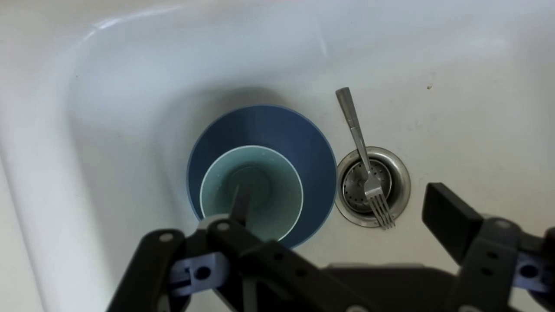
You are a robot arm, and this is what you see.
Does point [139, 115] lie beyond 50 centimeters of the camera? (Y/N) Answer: N.
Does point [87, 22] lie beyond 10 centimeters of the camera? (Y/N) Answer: Y.
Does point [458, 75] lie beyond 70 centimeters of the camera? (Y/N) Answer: N.
